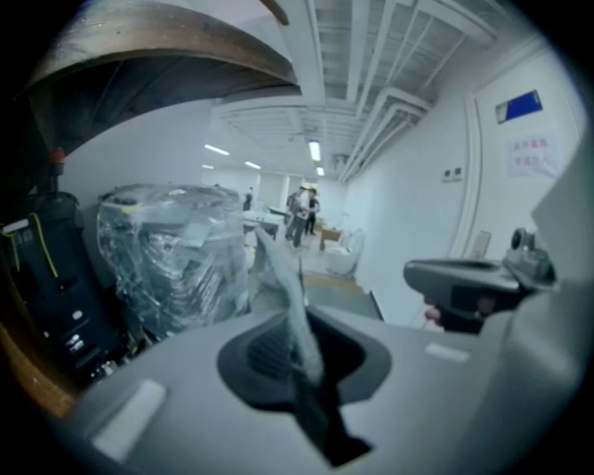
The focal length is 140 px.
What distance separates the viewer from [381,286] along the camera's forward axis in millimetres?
1444

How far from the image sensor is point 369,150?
2334mm

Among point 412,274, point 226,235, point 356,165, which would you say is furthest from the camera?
point 356,165

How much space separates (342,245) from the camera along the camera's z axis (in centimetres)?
315.6

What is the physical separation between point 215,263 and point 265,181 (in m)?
4.360

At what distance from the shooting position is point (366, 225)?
2523 millimetres

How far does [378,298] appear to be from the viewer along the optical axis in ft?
4.723

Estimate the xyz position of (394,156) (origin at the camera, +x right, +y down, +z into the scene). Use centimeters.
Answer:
(136.6, -116.1, 158.8)

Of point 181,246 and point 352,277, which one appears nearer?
point 181,246

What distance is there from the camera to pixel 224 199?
591mm

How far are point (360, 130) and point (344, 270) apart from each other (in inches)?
102.96

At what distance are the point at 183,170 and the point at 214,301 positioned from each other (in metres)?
1.738

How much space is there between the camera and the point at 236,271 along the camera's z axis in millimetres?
770

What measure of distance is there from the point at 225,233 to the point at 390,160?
2.373 meters

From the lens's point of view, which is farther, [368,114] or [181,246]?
[368,114]

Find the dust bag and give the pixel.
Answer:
(280,283)

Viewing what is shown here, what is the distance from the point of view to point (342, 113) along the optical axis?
1.430 metres

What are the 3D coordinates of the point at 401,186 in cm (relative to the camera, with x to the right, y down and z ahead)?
(121.5, -60.4, 138.4)
